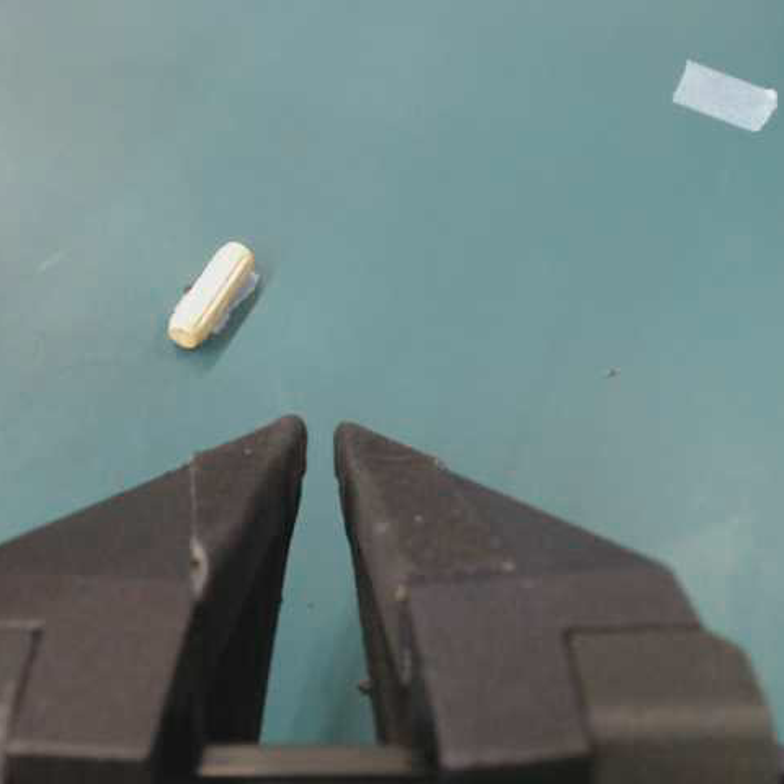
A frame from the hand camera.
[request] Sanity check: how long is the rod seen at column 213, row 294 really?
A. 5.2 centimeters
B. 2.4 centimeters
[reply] B
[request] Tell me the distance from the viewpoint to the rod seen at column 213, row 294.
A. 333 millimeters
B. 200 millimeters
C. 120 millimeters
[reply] B
